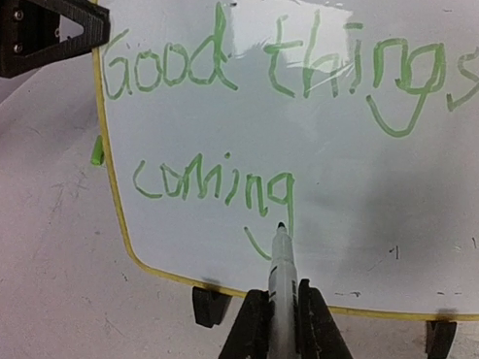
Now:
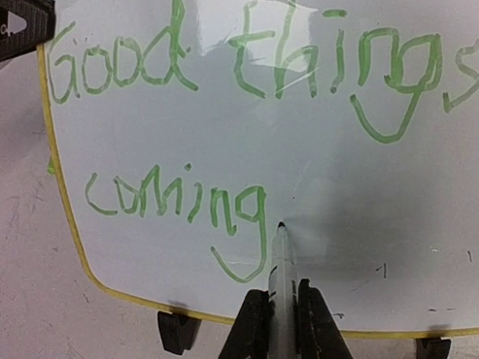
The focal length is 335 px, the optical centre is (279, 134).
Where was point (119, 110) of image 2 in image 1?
[168, 105]
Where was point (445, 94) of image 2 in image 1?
[449, 95]
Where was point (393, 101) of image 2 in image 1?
[403, 101]
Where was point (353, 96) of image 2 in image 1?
[368, 96]
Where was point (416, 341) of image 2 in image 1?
[426, 323]
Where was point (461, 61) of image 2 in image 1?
[463, 66]
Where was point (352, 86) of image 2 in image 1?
[368, 88]
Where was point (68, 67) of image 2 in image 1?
[122, 68]
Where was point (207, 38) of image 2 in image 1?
[245, 46]
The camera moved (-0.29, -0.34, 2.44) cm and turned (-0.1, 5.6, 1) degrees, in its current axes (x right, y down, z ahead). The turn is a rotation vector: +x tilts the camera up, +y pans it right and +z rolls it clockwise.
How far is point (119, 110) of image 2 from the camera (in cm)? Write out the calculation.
Same point in image 1: (168, 105)
Lens distortion: too large to triangulate
Depth by eye ~ 14.8 cm
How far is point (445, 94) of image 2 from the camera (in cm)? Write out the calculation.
Same point in image 1: (449, 95)
Lens distortion: too large to triangulate
Depth by eye ~ 12.2 cm
